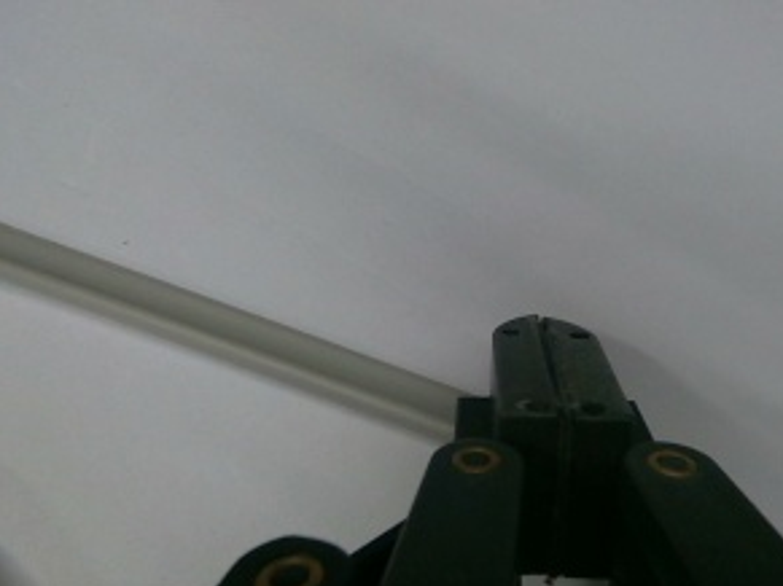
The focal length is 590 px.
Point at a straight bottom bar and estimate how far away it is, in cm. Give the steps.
Position in the image: (165, 313)
Opposite edges: (170, 340), (189, 290)
Apparent size = √((189 − 170)² + (340 − 290)²) = 53 px
Actual size ≈ 1.1 cm
Distance = focal length × actual size / apparent size = 590 × 1.1 / 53 = 12.2 cm
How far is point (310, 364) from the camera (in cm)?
11.8
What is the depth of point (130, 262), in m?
0.123
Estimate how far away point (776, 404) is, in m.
0.117
